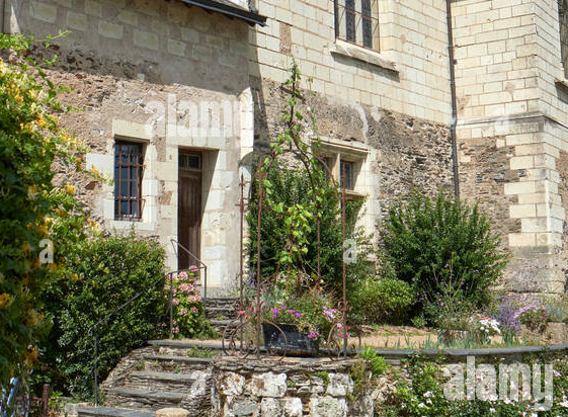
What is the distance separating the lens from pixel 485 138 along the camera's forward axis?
17644mm

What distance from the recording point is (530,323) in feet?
44.7

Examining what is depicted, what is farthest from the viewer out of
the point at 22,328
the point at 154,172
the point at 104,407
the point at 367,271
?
the point at 367,271

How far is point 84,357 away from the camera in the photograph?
9.66 metres

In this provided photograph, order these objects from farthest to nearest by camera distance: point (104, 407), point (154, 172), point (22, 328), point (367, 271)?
point (367, 271) → point (154, 172) → point (104, 407) → point (22, 328)

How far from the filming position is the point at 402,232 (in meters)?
15.0

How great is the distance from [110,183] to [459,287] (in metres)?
6.34

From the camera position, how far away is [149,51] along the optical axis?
11.6m

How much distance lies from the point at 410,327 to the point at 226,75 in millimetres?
5323

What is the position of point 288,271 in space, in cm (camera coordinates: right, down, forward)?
(4, 77, 1040)

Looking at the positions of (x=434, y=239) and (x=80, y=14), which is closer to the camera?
(x=80, y=14)

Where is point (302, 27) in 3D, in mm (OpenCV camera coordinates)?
(299, -3072, 14190)

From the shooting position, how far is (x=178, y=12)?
11970 mm

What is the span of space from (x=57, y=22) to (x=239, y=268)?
4453mm

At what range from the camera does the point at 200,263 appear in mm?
12648

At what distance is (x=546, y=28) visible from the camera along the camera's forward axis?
18063 mm

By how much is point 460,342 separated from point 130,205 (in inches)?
183

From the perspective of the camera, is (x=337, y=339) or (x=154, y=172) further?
(x=154, y=172)

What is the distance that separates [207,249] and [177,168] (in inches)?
54.2

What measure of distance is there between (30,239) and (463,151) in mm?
15372

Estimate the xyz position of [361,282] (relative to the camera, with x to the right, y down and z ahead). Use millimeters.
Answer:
(1199, 1158, 13411)

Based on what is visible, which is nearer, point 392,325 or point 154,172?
point 154,172

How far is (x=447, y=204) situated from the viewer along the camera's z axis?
14762mm
